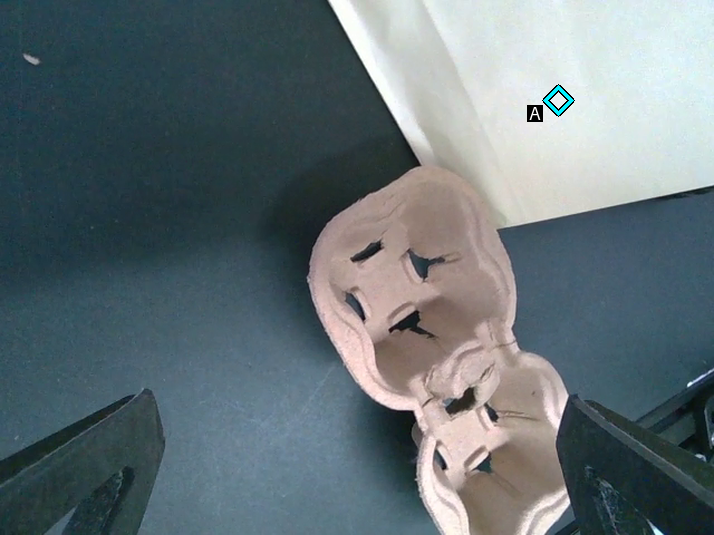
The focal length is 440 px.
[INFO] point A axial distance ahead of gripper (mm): 121
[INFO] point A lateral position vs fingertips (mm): right: 80
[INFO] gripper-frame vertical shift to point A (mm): up: 57
